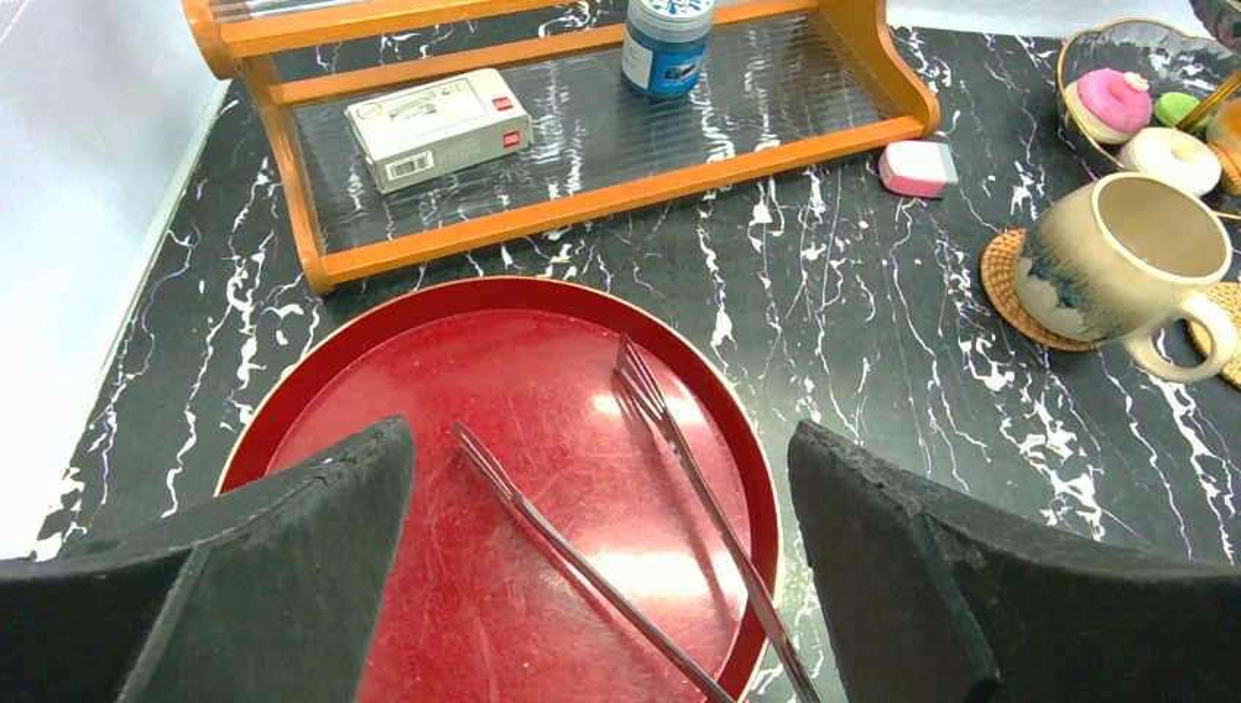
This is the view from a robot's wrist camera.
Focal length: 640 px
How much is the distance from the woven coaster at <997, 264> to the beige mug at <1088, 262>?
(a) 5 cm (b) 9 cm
b
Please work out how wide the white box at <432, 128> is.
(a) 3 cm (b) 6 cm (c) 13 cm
b
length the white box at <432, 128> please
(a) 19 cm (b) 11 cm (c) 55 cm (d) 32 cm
b
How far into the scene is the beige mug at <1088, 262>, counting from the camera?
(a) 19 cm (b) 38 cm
b
